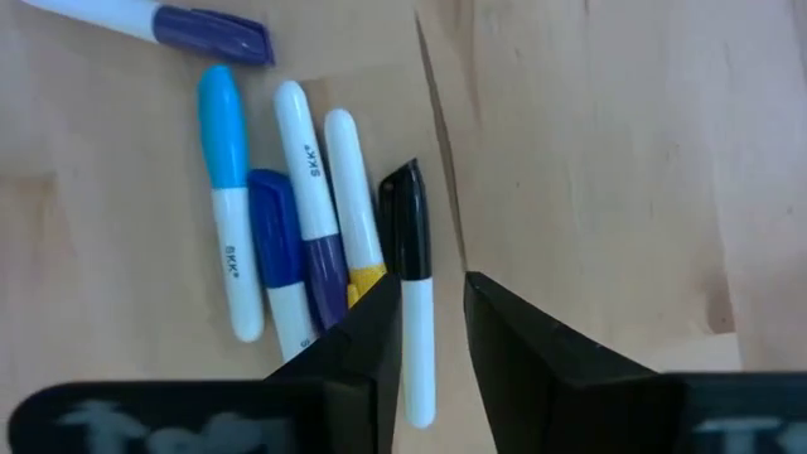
Input: I'm curious how wide the dark cap at (401,189) is. Give it in mm. Reply in plain English.
Output: Approximately 15 millimeters.
Input: Let's figure out how wide the white-capped teal marker at (220,102) is. Give it in mm. Reply in plain English.
Output: Probably around 11 millimeters.
Input: Determine the length of the white-capped teal marker at (220,102). Give it in mm. Reply in plain English.
Output: Probably 88 millimeters.
Input: The dark cap at (401,189) — depth in mm? Reply in plain English.
Output: The dark cap at (401,189) sits about 130 millimeters away.
